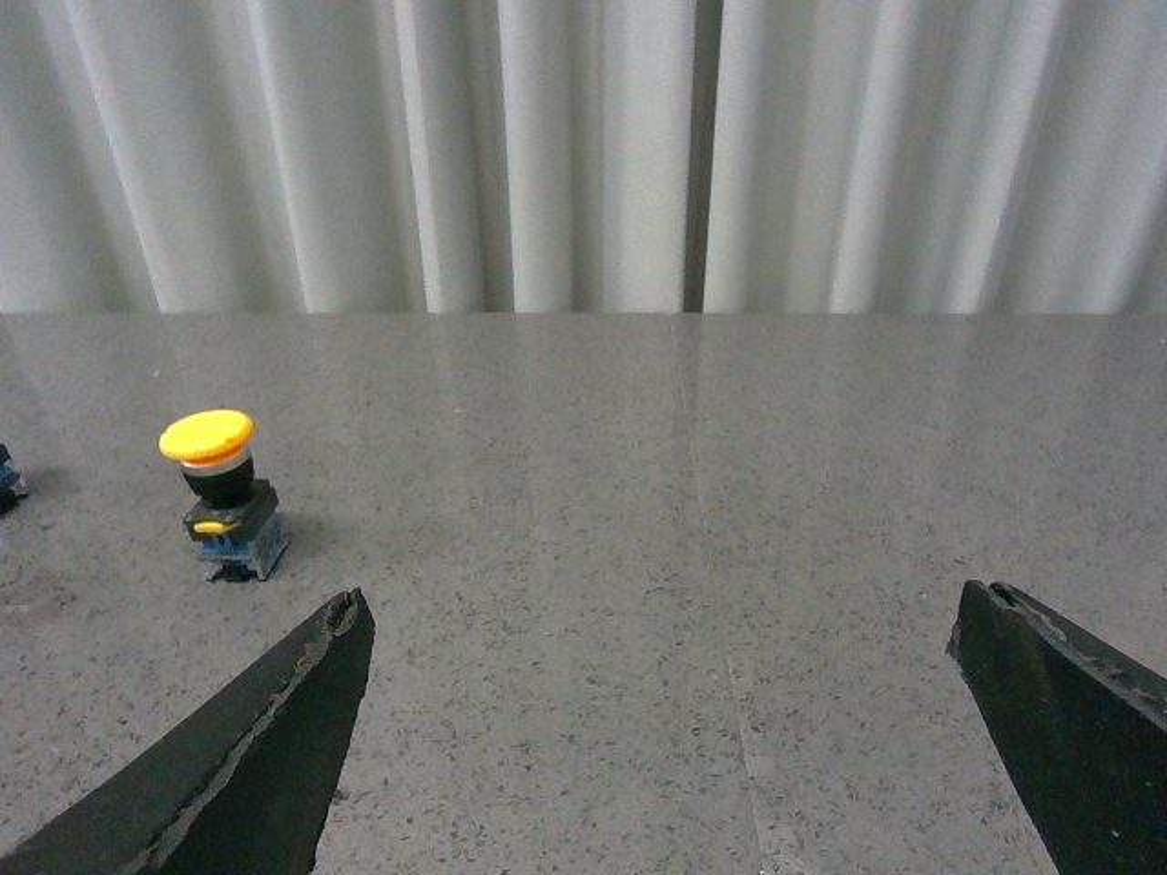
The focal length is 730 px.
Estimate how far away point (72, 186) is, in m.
0.668
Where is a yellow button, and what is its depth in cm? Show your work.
Position in the image: (205, 438)
Opposite edges: (161, 437), (247, 437)
Size in the image = 247 - 161 = 86 px
Actual size ≈ 3.7 cm
Distance from the camera = focal length · actual size / size in the image = 730 · 3.7 / 86 = 31.4 cm
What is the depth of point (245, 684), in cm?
7.7
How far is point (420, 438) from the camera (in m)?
0.469
